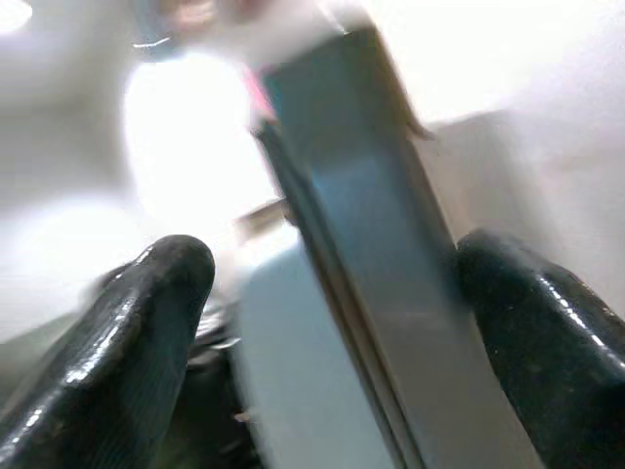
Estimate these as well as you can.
### I need to know if point x=357, y=288 is closer than 20 cm to the camera. Return a boolean.
True

### What is the direct line distance between the grey edge strip @ x=371, y=243 and point x=491, y=245? Reply in plain English.
approx 2.7 cm

### What's the camera depth reading for the grey edge strip @ x=371, y=243? Reply in plain English.
Roughly 9.1 cm from the viewpoint.

